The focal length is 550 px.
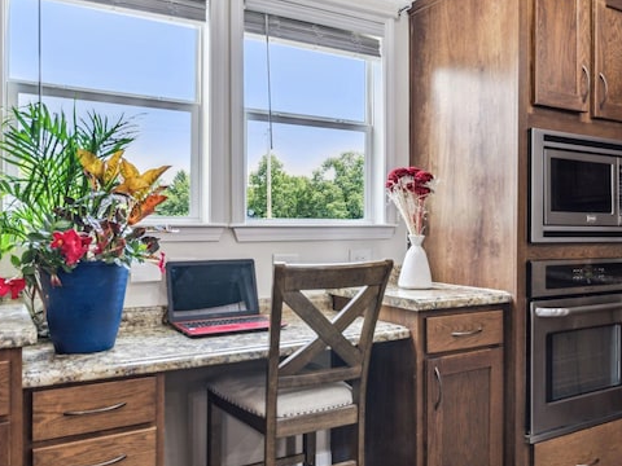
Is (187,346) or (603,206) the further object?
(603,206)

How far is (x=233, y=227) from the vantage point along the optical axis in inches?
95.0

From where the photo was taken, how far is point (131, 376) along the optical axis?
1.59 m

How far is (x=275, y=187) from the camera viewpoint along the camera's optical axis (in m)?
2.64

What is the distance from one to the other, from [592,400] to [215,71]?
223 centimetres

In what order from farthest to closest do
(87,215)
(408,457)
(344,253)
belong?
(344,253), (408,457), (87,215)

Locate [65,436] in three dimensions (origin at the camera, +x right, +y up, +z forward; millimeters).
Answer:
(-671, -558, 1499)

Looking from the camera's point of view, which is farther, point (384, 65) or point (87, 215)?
point (384, 65)

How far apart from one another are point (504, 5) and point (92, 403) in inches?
86.0

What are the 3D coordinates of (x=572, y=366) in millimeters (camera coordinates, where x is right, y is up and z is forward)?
(1164, -598, 2447)

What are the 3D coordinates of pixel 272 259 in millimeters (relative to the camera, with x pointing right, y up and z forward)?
(-175, -122, 2524)

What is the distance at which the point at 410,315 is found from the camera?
2.16m

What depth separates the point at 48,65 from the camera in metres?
2.18

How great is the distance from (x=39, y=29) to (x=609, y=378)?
2.89 metres

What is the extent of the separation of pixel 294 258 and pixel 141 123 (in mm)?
893

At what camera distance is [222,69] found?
2422 millimetres

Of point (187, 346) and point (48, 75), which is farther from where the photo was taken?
point (48, 75)

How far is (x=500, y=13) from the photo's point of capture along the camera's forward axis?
237 cm

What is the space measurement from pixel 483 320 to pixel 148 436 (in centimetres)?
138

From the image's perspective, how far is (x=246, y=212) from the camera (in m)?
2.53

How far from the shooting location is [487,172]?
7.98ft

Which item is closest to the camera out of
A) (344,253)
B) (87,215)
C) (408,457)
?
(87,215)

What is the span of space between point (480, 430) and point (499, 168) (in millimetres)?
1103
